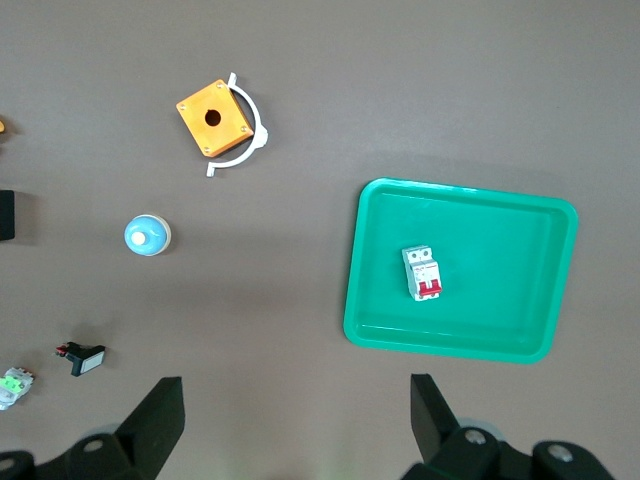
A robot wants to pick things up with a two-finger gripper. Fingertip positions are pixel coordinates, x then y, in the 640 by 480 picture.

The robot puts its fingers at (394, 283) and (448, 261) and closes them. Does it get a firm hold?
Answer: Yes

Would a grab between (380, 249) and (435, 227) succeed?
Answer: No

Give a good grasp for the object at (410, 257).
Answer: [[402, 276], [440, 269]]

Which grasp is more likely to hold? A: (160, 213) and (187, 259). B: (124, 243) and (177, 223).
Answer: B

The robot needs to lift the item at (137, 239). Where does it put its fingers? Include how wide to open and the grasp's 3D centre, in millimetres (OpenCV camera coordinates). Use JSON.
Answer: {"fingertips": [[141, 209], [160, 259]], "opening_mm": 81, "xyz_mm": [-261, -11, 588]}

